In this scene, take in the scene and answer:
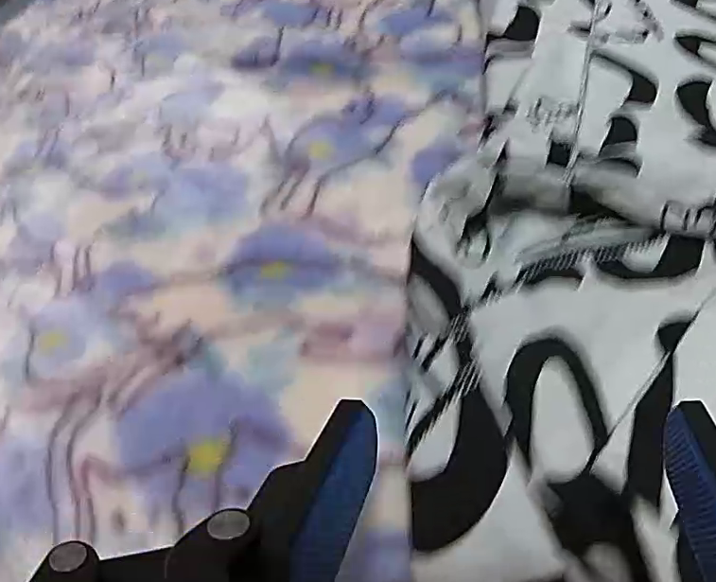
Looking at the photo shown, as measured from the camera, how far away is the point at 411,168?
0.271m

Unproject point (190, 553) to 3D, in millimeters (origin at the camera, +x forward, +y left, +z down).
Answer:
(76, 26, 37)

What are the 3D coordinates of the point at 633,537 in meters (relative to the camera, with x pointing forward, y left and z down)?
(0.138, -0.072, 0.070)

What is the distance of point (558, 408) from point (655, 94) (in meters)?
0.183

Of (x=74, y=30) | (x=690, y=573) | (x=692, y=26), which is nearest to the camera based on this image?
(x=690, y=573)

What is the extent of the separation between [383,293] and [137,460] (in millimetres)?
110

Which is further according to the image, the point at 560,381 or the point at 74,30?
the point at 74,30

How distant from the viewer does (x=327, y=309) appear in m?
0.215

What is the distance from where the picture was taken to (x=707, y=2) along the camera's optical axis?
0.289m

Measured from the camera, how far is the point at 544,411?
0.166 m

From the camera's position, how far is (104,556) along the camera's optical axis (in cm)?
15.7

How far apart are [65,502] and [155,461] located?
1.48 inches

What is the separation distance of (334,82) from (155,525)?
0.799 ft

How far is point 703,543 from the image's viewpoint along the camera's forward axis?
7.3 cm

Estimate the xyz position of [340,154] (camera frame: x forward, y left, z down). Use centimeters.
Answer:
(28.1, 1.0, -6.6)

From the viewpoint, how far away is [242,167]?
0.919 ft

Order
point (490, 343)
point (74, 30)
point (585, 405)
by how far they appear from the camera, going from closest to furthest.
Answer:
point (585, 405) → point (490, 343) → point (74, 30)

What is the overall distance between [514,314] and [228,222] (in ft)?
0.429

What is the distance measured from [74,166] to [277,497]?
0.272 meters

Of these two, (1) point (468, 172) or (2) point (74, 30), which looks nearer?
(1) point (468, 172)

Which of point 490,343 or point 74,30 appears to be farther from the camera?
point 74,30

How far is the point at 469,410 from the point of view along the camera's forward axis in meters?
0.162

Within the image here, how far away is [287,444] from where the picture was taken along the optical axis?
0.175m
